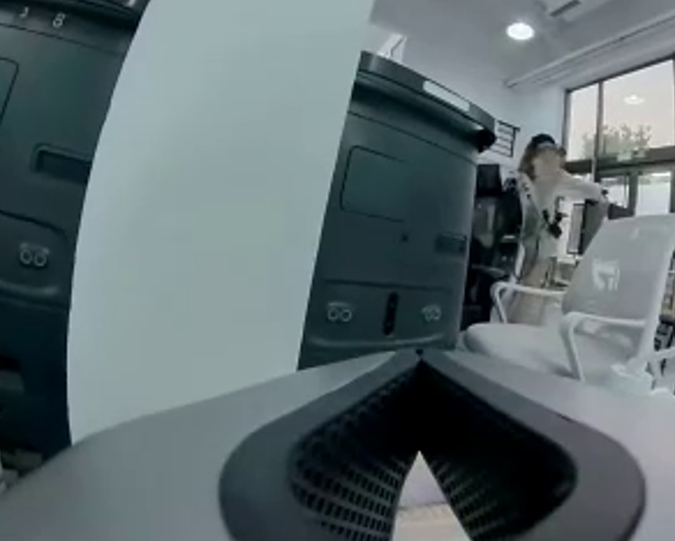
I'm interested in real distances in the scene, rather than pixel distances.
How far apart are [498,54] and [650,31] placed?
2.871 metres

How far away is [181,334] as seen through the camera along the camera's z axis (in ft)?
1.024

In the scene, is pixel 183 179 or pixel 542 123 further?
pixel 542 123

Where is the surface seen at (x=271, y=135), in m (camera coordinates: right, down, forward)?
(-0.062, -0.117, 0.297)

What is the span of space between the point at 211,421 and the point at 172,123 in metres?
0.268

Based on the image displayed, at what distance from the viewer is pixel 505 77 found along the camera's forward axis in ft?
18.473

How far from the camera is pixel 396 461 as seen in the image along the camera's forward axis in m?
0.105

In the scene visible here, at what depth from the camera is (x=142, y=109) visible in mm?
262

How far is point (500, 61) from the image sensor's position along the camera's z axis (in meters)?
5.399

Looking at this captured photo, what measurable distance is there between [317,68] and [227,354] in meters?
0.277

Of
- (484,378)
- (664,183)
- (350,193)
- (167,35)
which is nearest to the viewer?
(484,378)

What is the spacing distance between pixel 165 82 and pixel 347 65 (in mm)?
168

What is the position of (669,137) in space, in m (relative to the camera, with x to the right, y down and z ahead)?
(5.048, -1.765, 3.561)

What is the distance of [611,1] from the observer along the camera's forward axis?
10.611 ft

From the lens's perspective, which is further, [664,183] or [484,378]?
[664,183]

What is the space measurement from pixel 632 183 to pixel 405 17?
4.882 metres

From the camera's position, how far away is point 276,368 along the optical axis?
346 mm

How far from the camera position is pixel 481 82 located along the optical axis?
556.3 cm

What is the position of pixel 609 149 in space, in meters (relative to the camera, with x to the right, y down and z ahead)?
(4.730, -1.922, 4.656)

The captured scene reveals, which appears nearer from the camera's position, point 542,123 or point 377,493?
point 377,493

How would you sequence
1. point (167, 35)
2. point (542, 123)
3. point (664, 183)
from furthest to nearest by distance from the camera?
point (542, 123) > point (664, 183) > point (167, 35)

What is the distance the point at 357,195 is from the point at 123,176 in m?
0.426

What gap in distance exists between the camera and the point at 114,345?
296mm
